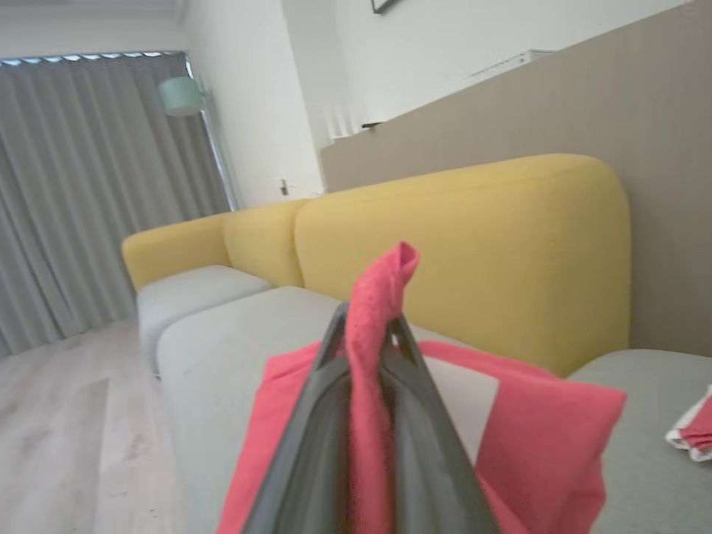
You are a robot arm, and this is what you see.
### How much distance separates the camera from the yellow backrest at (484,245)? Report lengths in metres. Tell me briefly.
About 0.686 m.

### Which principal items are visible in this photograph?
Sofa, curtains, lamp, cloth, gripper, floor and walls.

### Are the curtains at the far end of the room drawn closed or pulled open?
The curtains are drawn closed.

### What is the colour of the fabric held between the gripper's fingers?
The fabric held by the gripper is mainly pinkish red.

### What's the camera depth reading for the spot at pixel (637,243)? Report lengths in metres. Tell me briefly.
That's 0.736 m.

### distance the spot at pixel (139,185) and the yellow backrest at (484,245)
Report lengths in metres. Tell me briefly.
3.099 m

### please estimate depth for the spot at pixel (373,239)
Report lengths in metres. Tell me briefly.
That's 1.008 m.

